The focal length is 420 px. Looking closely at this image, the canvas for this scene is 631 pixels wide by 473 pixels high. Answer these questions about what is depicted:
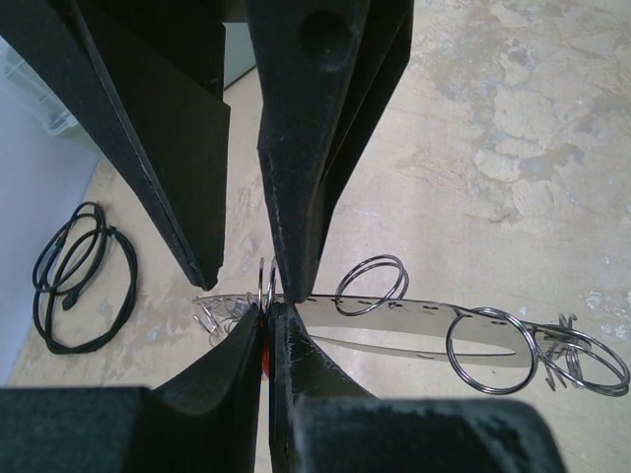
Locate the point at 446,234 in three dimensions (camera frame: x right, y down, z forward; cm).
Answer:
(11.2, -0.2, 36.9)

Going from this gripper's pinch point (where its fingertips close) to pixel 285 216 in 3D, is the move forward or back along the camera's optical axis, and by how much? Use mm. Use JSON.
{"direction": "back", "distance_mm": 54}

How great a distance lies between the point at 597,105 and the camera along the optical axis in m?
0.360

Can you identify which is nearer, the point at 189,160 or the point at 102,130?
the point at 102,130

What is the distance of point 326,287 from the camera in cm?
39.6

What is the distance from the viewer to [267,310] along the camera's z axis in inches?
5.28

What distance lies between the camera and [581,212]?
331 mm

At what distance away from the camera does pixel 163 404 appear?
0.129ft

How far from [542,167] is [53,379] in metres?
0.579

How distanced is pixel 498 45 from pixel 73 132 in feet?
1.693

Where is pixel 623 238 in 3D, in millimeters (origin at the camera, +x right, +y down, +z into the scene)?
(220, 2, 310)

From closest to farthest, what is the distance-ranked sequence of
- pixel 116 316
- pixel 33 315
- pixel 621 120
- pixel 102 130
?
pixel 102 130, pixel 621 120, pixel 116 316, pixel 33 315

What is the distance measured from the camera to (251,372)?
9.3 cm

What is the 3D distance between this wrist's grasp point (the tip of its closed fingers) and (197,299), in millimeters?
322

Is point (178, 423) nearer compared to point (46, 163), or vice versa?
point (178, 423)

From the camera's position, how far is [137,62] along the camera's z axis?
3.21 inches

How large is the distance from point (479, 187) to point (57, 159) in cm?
61.9

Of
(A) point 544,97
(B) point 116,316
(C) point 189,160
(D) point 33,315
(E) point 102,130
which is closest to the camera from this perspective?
(E) point 102,130

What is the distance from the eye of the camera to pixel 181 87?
0.098 m

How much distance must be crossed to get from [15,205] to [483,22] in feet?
2.137

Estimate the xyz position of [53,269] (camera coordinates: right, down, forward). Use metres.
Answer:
(-0.383, 0.048, 0.597)

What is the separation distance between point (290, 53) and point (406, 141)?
38.0 centimetres

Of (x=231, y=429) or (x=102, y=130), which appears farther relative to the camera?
(x=102, y=130)

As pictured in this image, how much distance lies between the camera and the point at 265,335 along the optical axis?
0.122 meters

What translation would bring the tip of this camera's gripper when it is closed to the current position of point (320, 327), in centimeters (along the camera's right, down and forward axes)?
(1.9, 5.7, 23.4)

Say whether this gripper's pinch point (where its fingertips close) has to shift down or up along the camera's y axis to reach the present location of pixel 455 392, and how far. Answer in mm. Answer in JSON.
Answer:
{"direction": "down", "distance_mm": 89}

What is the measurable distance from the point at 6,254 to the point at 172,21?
0.637 meters
